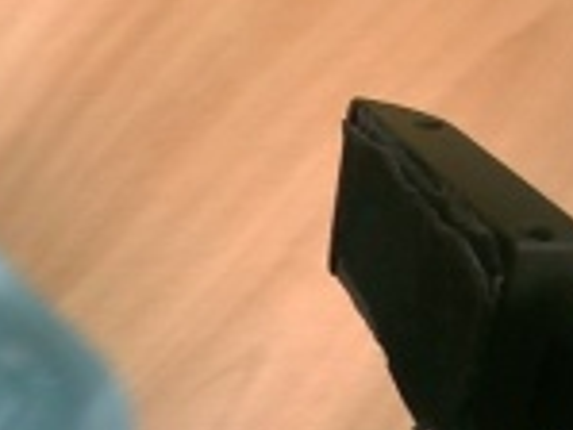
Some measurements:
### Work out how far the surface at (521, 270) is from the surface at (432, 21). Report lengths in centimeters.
20.4 cm.

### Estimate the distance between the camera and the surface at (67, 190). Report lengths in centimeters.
22.2 cm.

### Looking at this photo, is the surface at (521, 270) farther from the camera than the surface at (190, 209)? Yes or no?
No.

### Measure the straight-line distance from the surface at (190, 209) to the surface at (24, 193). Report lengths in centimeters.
4.6 cm.

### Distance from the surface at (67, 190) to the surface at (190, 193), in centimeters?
3.5 cm.

